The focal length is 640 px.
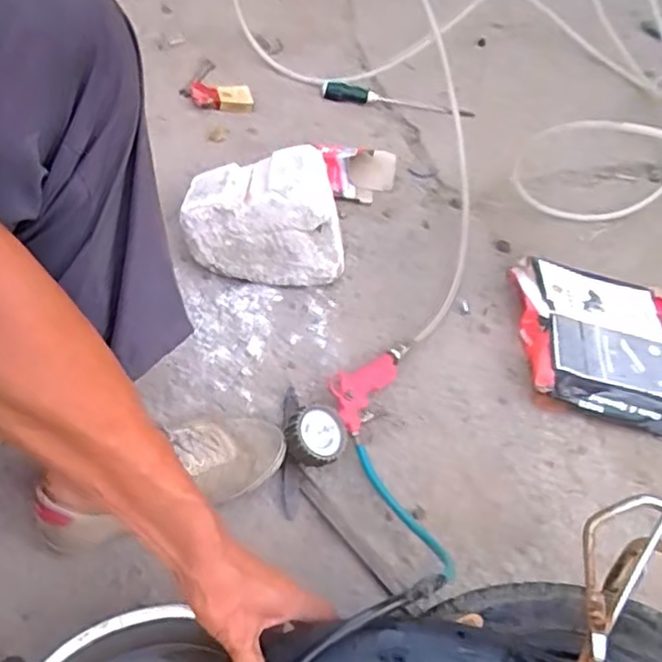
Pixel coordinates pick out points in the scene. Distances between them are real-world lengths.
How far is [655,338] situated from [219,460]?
663mm

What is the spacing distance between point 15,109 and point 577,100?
3.612ft

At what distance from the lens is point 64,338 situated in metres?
0.355

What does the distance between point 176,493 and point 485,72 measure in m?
1.251

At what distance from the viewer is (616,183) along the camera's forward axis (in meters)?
1.196

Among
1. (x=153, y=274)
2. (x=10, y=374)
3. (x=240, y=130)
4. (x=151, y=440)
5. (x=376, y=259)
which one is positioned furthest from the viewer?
(x=240, y=130)

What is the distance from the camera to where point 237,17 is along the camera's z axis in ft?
4.130

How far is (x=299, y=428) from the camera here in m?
0.722

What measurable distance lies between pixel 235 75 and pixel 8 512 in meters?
0.911

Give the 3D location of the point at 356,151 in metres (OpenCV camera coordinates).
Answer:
(0.038, -0.292, 1.081)

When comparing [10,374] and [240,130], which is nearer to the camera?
[10,374]

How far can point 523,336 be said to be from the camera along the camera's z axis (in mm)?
939

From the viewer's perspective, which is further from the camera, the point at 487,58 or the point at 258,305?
the point at 487,58

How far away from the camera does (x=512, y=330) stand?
3.128 feet

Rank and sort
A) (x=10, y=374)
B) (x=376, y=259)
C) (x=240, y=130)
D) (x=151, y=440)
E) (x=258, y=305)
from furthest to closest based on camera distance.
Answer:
1. (x=240, y=130)
2. (x=376, y=259)
3. (x=258, y=305)
4. (x=151, y=440)
5. (x=10, y=374)

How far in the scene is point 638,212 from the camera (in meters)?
1.121

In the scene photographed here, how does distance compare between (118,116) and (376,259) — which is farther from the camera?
(376,259)

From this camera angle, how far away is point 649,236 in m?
1.104

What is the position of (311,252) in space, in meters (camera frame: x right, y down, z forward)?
(-0.029, -0.107, 0.893)

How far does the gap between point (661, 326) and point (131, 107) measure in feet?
2.765

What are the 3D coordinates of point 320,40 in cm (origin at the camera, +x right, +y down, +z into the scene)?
(-2.7, -63.5, 145.3)

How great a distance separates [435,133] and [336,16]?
0.431m

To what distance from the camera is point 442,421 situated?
0.839 meters
